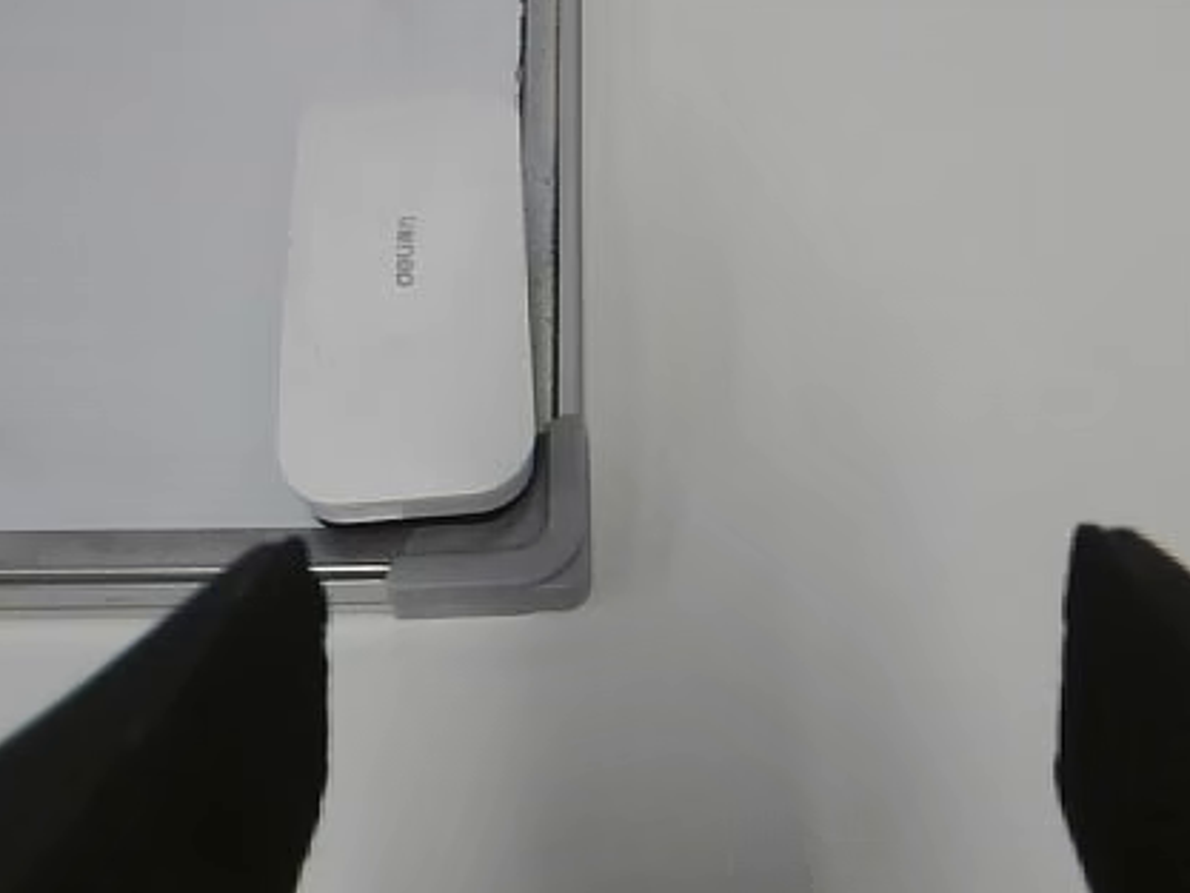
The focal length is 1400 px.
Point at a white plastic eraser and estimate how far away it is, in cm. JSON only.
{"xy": [403, 326], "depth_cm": 35.7}
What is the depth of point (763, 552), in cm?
35.0
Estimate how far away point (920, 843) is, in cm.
31.0
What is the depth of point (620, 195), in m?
0.416
